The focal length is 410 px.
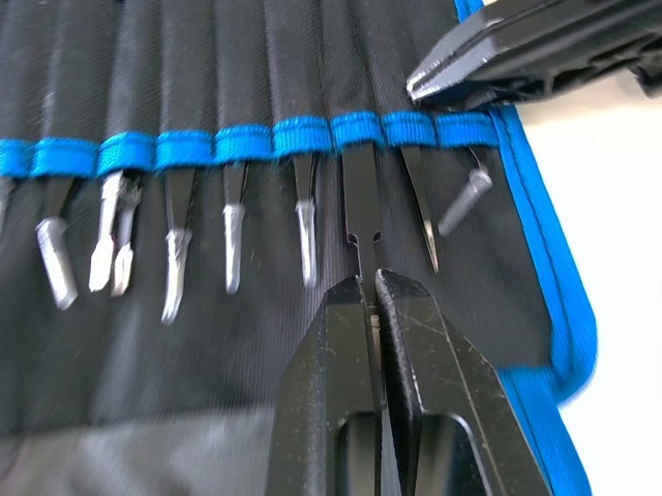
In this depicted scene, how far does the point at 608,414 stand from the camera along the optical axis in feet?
0.375

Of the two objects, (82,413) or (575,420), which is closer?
(82,413)

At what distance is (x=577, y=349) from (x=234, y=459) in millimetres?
97

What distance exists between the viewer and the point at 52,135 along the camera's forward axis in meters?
0.124

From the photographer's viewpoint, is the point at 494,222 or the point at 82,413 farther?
the point at 494,222

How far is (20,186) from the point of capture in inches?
4.72

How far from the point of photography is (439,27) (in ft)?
0.496

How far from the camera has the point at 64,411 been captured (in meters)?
0.092

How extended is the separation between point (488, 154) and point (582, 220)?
0.039 m

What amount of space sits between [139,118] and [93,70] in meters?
0.027

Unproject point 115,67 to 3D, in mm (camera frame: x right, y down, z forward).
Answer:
(-74, -61, 137)

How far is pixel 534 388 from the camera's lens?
0.365 ft

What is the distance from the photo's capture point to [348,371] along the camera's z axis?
0.199 ft

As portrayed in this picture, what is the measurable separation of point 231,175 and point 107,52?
0.218 ft

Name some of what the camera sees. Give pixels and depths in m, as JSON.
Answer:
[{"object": "tweezer", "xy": [361, 197], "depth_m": 0.123}]

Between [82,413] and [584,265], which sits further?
[584,265]

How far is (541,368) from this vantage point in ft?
0.378

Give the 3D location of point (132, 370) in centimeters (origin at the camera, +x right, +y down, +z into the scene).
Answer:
(-5.0, 3.1, 10.0)
